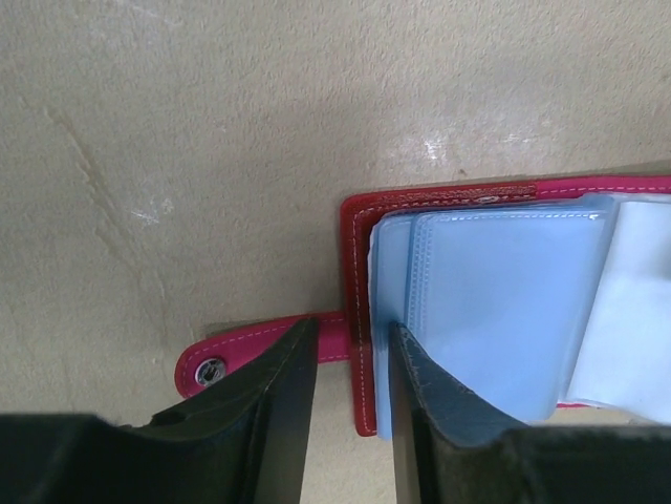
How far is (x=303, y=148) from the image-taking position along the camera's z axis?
0.121m

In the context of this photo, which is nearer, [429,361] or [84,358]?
[429,361]

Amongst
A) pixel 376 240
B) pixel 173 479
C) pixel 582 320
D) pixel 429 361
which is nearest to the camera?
pixel 173 479

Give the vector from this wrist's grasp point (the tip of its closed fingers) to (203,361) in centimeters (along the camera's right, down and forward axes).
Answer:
(-4.8, 1.0, 0.3)

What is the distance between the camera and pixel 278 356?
10.9 cm

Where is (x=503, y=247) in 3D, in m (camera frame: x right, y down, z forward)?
(0.051, -0.001, 0.131)

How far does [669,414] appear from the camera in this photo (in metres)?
0.159

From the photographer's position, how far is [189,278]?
0.140 metres

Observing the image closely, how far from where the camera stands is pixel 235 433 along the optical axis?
0.064 m

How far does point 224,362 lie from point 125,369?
0.034m

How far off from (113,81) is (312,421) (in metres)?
0.133

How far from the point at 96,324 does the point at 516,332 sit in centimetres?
13.6

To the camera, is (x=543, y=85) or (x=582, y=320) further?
(x=582, y=320)

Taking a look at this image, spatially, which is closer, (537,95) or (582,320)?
(537,95)

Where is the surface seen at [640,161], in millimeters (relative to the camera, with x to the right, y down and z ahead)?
(93, -28, 129)

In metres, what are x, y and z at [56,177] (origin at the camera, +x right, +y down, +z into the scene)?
(-0.071, -0.019, 0.122)

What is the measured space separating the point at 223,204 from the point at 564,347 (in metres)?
0.125

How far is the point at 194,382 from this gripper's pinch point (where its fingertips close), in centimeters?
5.6

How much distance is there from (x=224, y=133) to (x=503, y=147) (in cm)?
7.6

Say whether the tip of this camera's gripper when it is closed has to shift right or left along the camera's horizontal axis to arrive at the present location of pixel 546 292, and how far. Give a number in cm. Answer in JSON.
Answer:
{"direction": "right", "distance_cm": 6.3}

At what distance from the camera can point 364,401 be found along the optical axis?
16.7 cm

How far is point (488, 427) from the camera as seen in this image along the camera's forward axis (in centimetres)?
6.6

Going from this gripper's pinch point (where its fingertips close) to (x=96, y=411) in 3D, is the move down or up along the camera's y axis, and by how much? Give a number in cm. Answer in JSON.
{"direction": "down", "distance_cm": 3.1}

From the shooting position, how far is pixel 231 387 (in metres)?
0.090

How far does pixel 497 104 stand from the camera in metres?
0.118

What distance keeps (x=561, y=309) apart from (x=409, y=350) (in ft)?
0.215

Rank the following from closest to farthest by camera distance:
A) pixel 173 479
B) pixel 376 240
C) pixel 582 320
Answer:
pixel 173 479
pixel 376 240
pixel 582 320
